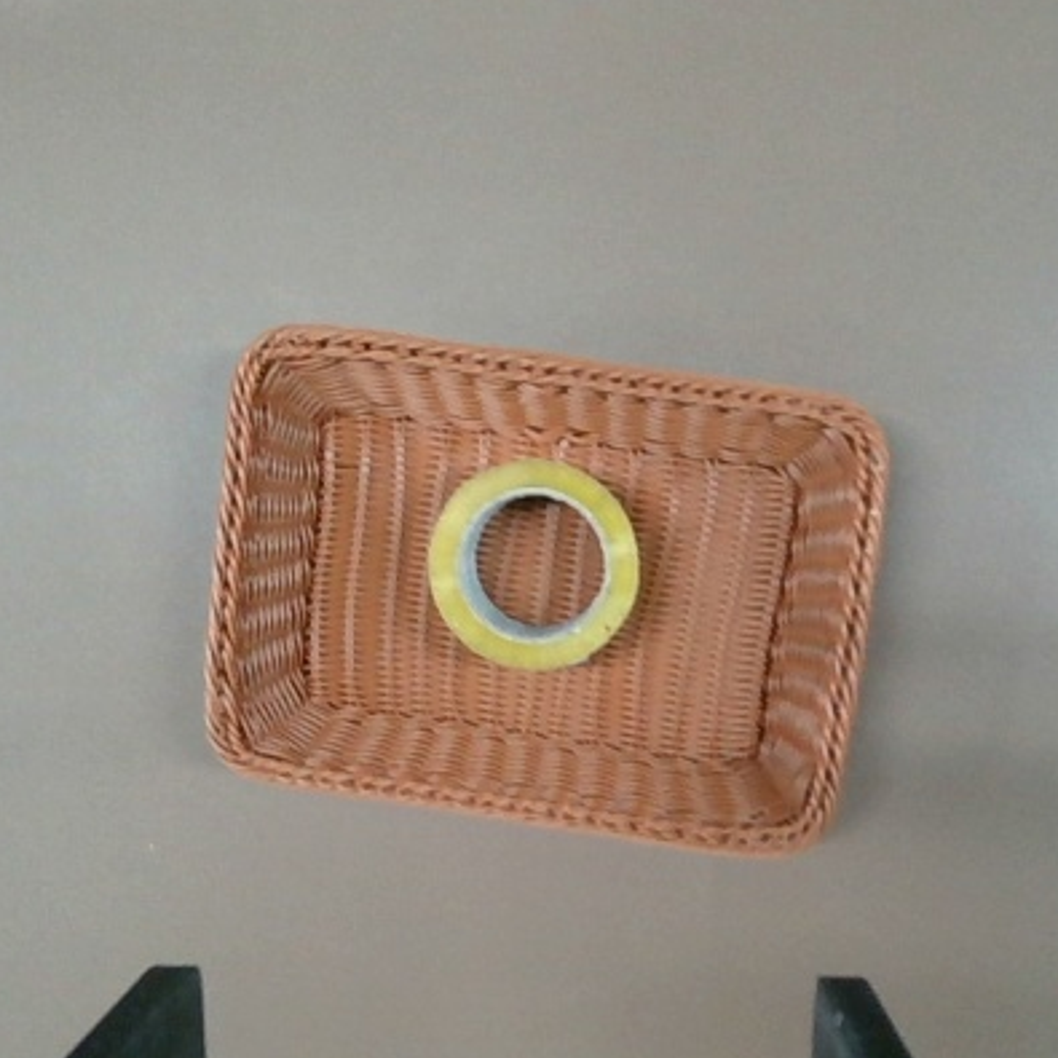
**Which is the smaller physical object here, the brown basket @ (703, 729) or the yellowish tape roll?**
The yellowish tape roll

**Which side of the image would the yellowish tape roll move toward on its way to the brown basket @ (703, 729), the left or the right?**
Right

